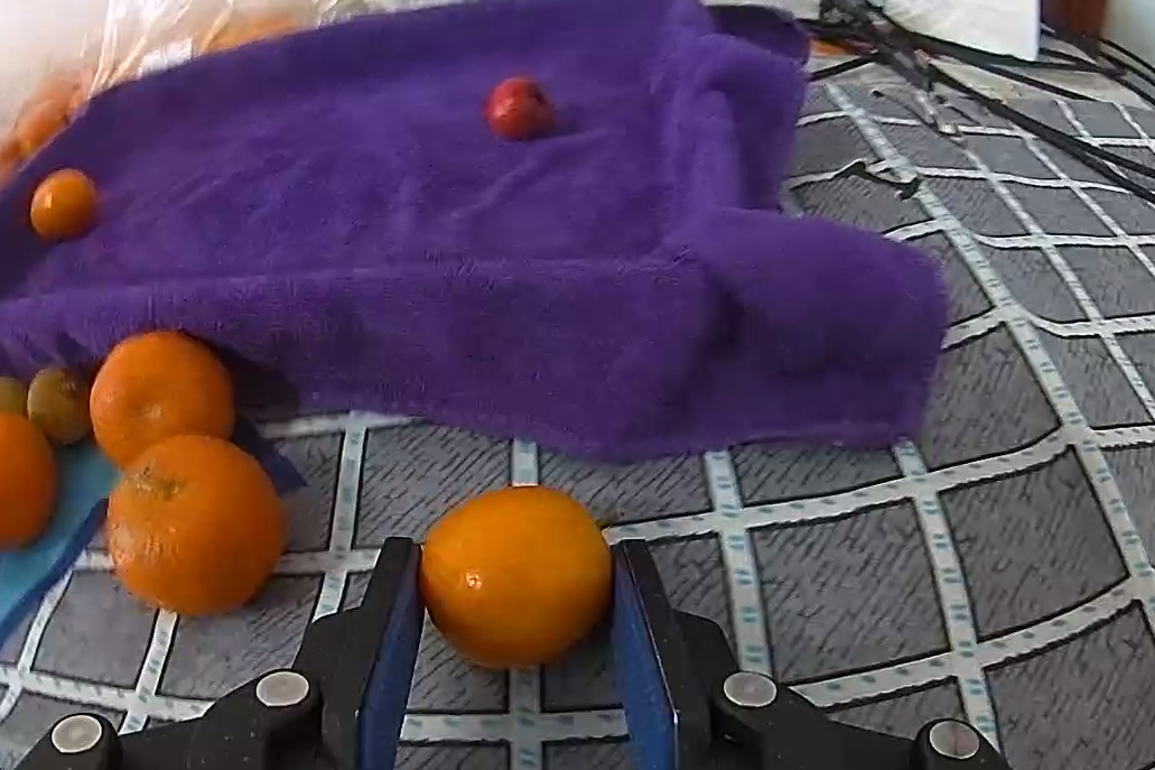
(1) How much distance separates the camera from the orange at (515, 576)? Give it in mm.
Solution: 103 millimetres or so.
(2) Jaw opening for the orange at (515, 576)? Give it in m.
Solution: My estimate is 0.031 metres.
